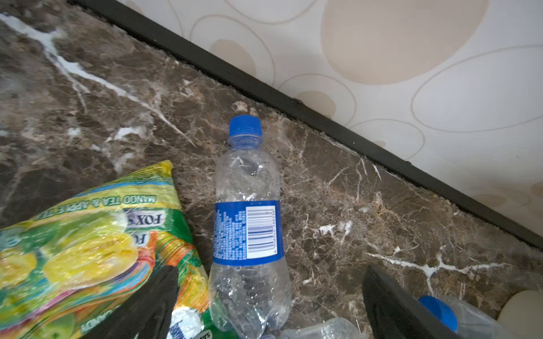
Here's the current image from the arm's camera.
**Question:** Does the blue label span more than 10 centimetres in width?
**Answer:** Nope.

**Question:** Taking the packet as the fixed target, in which direction, right or left, must the blue label travel within the frame?
**Answer:** Left.

**Question:** In the photo, does the blue label lie right or left of the blue cap at pixel x=436, y=306?
**Answer:** Left.

**Question:** To get the blue cap at pixel x=436, y=306 over to the packet, would it have to move closer to the camera or farther from the camera?
**Answer:** Closer.

**Question:** Determine if the blue cap at pixel x=436, y=306 sits right or left of the blue-labelled bottle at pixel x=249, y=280 in the picture.
**Answer:** Right.

**Question:** Measured from the camera, is the blue cap at pixel x=436, y=306 farther or closer than the blue label?
**Answer:** Farther.

**Question:** To drag the blue label across to the blue cap at pixel x=436, y=306, does it go up or down in the image?
**Answer:** Down.

**Question:** Camera-relative depth: does the blue-labelled bottle move closer or farther to get to the blue cap at pixel x=436, y=306?
**Answer:** Farther.

